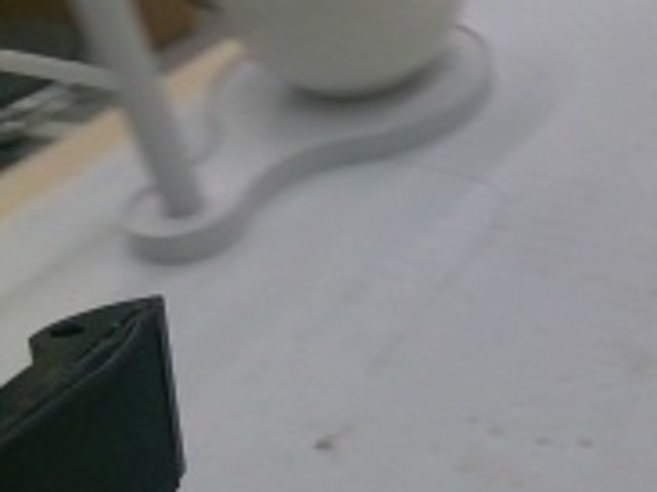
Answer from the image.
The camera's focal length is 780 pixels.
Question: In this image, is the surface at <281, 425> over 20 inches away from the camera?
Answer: No.

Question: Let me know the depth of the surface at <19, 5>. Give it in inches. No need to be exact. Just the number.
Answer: 89

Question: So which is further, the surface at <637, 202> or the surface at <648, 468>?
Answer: surface at <637, 202>

